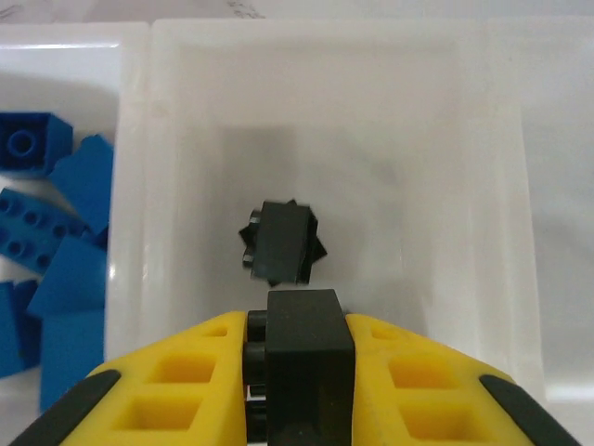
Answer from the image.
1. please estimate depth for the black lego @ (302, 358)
7.5 centimeters
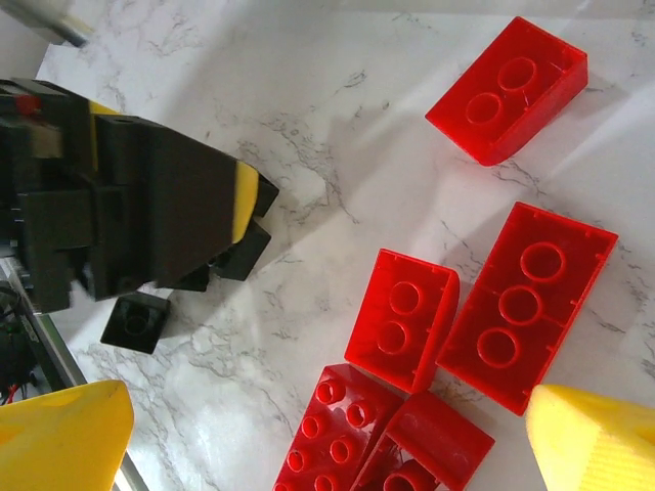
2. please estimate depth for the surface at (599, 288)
13.9 centimeters
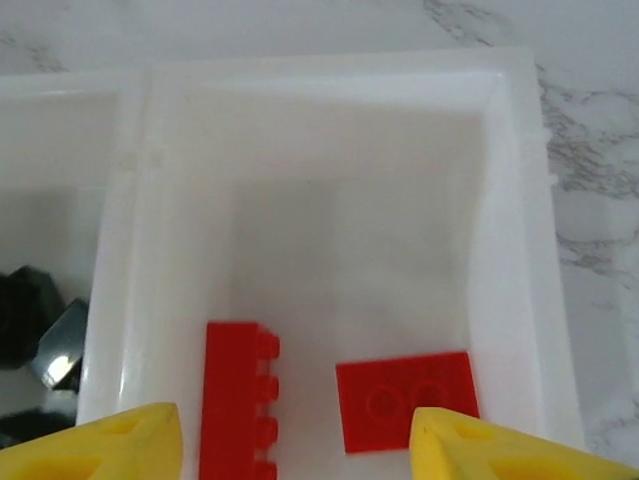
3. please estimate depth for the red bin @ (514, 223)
14.6 centimeters
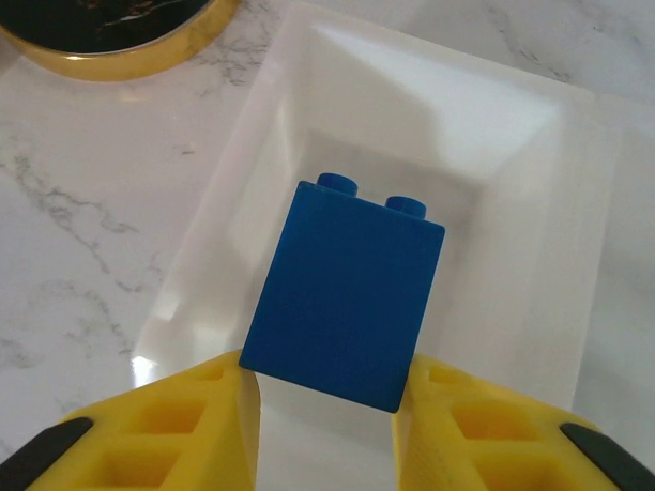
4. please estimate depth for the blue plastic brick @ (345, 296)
8.3 centimeters
